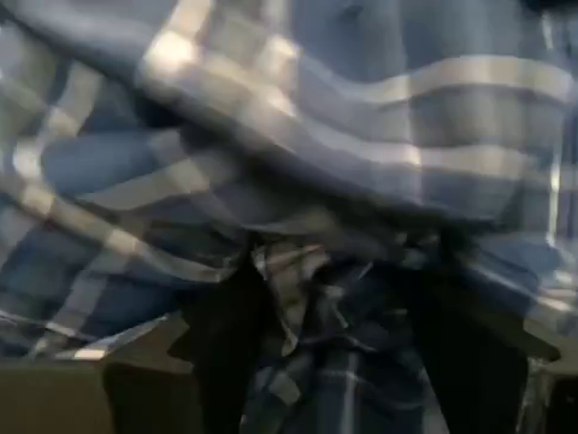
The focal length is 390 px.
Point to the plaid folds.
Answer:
(323, 326)

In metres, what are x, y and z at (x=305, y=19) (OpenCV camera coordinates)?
(0.003, -0.033, 0.066)

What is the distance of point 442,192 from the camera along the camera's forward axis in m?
0.067

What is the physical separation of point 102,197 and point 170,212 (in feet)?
0.042

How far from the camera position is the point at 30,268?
3.22 inches

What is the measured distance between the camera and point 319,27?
0.219 ft

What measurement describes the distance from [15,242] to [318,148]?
2.59 inches

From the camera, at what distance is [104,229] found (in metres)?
0.077

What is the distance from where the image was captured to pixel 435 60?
0.221ft

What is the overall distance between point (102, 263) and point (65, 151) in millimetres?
23

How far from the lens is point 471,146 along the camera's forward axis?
0.067 metres

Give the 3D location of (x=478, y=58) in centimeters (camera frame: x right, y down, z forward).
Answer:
(3.3, -2.7, 6.7)

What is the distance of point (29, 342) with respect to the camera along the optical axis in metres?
0.086

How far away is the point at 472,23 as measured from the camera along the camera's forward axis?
0.220ft
